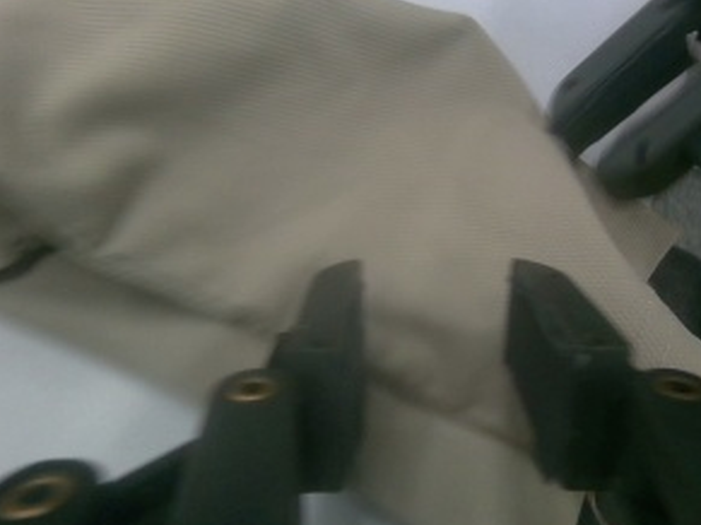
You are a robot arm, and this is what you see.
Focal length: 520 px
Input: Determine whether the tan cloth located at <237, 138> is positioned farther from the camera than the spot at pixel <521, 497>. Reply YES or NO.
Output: YES
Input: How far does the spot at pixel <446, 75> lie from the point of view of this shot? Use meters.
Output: The depth is 0.128 m.
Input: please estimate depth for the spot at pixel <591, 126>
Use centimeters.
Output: I'd estimate 12.8 cm.
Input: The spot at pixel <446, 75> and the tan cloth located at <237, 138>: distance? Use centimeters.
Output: Looks like 5.3 cm.
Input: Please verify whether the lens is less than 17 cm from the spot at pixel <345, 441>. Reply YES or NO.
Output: YES
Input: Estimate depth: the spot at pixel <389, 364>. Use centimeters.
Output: Its depth is about 10.1 cm.
